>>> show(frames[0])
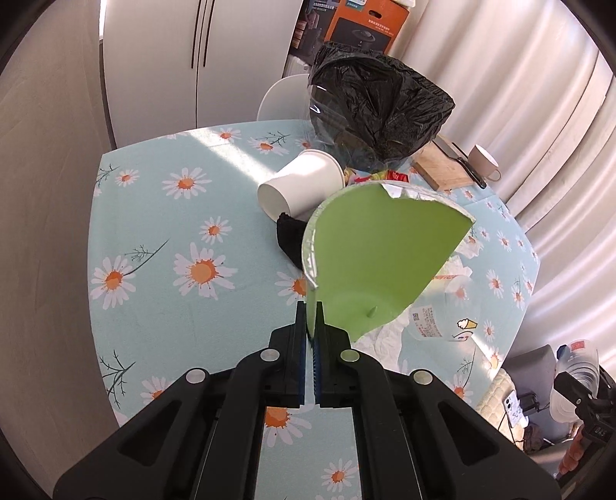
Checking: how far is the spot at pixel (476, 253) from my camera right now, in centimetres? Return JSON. {"answer_cm": 37}
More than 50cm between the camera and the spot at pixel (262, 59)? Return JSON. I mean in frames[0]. {"answer": true}
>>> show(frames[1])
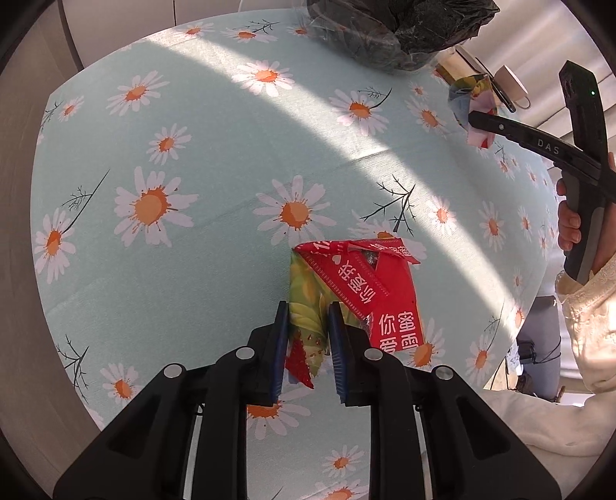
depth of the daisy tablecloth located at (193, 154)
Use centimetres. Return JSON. {"answer_cm": 15}
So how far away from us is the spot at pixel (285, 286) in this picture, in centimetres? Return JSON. {"answer_cm": 15}
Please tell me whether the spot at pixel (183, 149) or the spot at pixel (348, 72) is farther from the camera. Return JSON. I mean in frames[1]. {"answer": "spot at pixel (348, 72)"}
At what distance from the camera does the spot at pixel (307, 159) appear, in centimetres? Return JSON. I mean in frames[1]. {"answer_cm": 17}
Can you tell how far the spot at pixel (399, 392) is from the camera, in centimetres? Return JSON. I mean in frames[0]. {"answer_cm": 6}
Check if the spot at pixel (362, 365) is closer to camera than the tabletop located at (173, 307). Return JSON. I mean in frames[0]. {"answer": true}
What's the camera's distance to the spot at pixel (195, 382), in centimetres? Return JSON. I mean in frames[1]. {"answer_cm": 6}
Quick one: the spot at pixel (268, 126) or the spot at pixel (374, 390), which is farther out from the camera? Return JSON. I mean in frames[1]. {"answer": "spot at pixel (268, 126)"}
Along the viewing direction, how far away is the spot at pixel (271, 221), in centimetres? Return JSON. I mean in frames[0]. {"answer_cm": 28}
